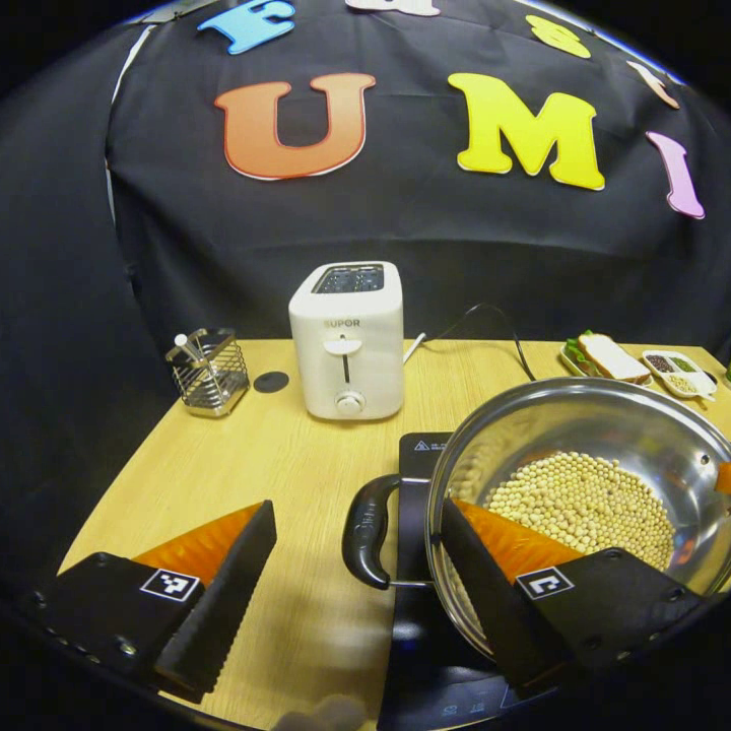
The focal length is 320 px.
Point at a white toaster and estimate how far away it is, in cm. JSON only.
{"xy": [346, 303], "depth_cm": 30.4}
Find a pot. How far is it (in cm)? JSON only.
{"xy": [598, 417], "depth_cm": 21.7}
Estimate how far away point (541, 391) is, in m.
0.22
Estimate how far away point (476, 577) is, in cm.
8.9
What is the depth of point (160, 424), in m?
0.35
